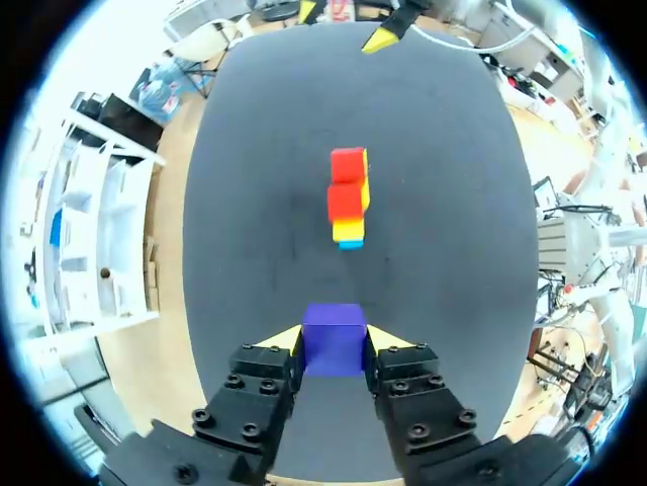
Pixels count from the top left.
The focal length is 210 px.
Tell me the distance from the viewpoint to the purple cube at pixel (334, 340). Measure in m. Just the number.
0.088
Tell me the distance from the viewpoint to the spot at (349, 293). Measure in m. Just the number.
0.297
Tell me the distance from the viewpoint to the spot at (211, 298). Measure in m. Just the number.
0.310
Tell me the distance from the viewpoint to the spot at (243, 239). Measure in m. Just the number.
0.311
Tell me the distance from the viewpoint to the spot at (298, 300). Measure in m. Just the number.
0.301
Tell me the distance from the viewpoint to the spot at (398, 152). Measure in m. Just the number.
0.299
